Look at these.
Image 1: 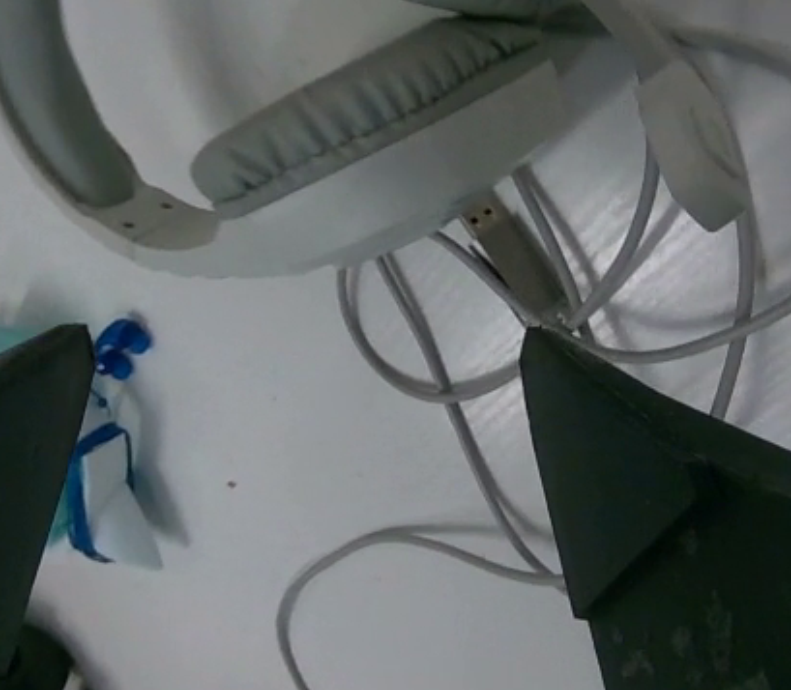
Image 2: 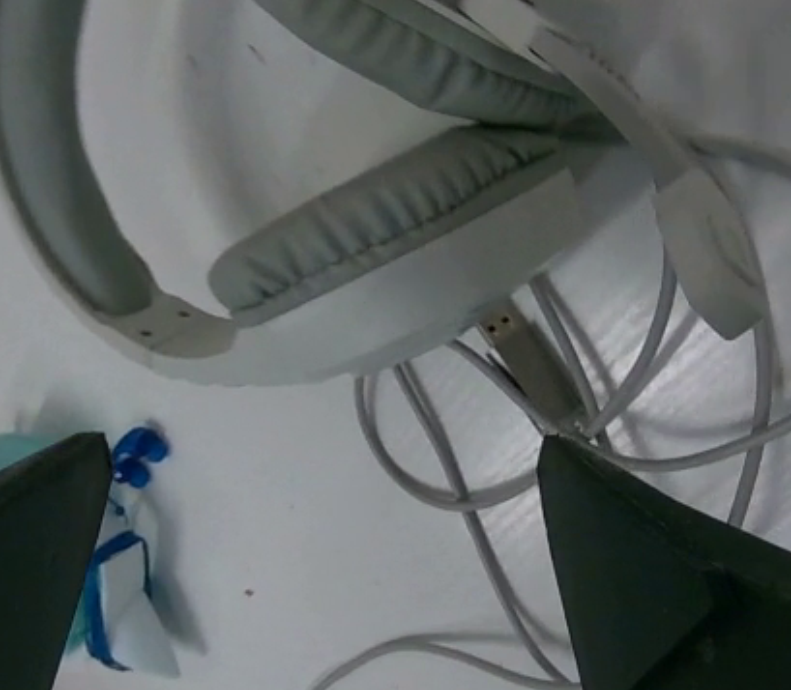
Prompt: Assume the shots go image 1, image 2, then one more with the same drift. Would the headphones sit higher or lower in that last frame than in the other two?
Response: Lower

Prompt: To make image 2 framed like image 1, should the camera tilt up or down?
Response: Down

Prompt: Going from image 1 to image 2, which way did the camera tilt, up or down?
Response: Up

